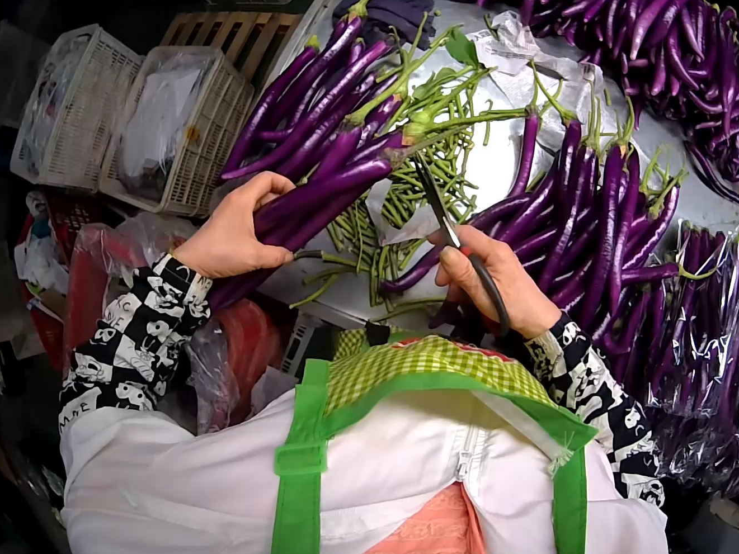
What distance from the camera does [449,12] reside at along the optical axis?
484mm

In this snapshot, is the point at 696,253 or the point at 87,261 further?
the point at 87,261

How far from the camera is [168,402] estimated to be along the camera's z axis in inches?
31.24

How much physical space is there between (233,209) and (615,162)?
47.0 cm

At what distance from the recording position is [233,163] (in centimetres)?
47.7

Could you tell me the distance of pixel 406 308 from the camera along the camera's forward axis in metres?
0.521

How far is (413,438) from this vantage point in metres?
0.199

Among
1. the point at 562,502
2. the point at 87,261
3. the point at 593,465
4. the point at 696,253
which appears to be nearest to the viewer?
the point at 562,502

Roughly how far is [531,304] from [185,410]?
0.891 metres

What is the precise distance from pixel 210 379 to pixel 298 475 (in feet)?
1.146

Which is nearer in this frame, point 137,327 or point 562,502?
point 562,502

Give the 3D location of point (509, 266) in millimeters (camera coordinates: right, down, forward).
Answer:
(128, -9, 297)

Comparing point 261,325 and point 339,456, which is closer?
point 339,456

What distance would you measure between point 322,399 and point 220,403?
1.063 ft

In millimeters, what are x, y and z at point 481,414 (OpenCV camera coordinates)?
(79, 100, 225)

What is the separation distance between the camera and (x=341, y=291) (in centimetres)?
52.6

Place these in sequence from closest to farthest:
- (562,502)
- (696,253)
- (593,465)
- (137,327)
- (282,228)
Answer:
1. (562,502)
2. (593,465)
3. (137,327)
4. (282,228)
5. (696,253)

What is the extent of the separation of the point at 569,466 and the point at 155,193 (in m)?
1.325

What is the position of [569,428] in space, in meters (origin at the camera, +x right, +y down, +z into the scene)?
(0.118, 0.094, 0.167)

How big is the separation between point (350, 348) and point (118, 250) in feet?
1.431

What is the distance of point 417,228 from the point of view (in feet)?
1.625

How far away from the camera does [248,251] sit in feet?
1.028

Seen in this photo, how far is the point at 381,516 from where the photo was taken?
0.149m
